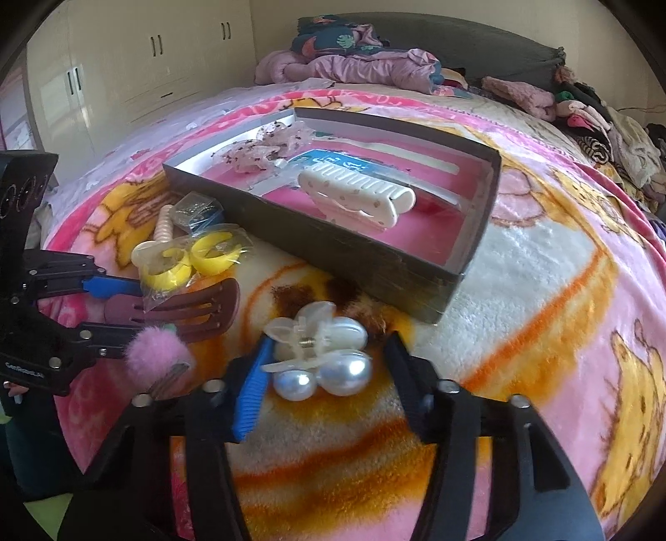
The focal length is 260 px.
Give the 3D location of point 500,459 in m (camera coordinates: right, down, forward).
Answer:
(0.052, 0.056, 0.049)

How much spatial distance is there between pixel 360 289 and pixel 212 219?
0.123 m

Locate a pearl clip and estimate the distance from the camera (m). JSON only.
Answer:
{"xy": [321, 358], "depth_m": 0.098}

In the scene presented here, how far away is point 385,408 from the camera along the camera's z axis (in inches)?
3.91

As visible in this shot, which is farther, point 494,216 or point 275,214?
point 494,216

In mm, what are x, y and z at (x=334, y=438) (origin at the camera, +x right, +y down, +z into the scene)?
(2, 71, 94)

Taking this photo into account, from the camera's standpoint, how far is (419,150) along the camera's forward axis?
0.889 ft

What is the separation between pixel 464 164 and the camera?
0.245m

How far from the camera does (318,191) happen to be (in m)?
0.163

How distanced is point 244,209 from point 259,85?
171.6 cm

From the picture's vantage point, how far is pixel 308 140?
240 mm

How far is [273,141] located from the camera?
0.765 ft

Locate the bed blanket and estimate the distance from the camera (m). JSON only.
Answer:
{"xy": [541, 266], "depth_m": 0.143}

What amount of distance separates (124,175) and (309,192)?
45.4cm

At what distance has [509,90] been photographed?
878mm

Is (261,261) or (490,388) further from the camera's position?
(261,261)

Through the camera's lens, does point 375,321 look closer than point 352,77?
Yes

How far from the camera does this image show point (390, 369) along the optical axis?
0.337 ft

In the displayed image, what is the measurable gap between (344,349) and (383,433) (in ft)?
0.136
